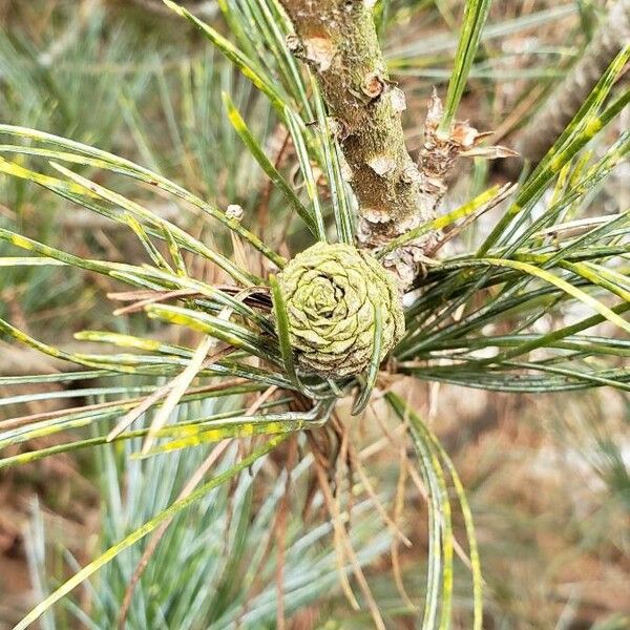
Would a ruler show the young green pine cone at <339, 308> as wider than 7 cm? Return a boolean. False
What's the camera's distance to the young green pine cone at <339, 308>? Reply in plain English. Around 25.7 cm.
